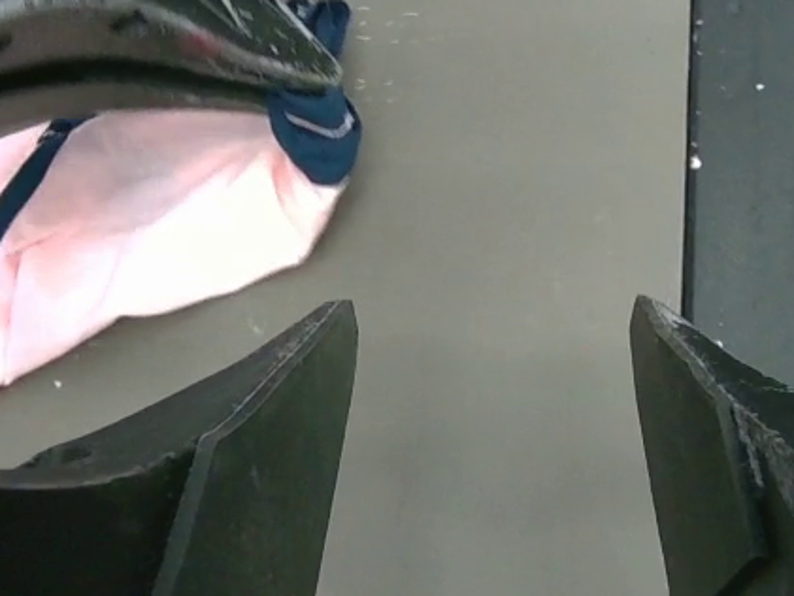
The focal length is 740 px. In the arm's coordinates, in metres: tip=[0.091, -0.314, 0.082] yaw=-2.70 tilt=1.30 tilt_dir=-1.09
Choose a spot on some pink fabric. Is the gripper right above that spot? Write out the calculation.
Pink fabric: at (159, 214)
Where the gripper would land: (530, 390)
Error right in the image ≈ -0.112 m
Error up in the image ≈ 0.054 m
Image right, in the arm's axes = (cos(yaw), sin(yaw)) = (cos(-2.70), sin(-2.70)) = (-0.904, -0.427)
Image up, in the arm's axes = (-sin(yaw), cos(yaw)) = (0.427, -0.904)
Move = error right * image right + error up * image up = -0.112 * (-0.904, -0.427) + 0.054 * (0.427, -0.904) = (0.124, -0.001) m
New position = tip + move = (0.091, -0.314) + (0.124, -0.001) = (0.215, -0.315) m
Length of the move = sqrt(0.124^2 + (-0.001)^2) = 0.124 m
Lined up (within 0.02 m)? 0.124 >= 0.02, so no
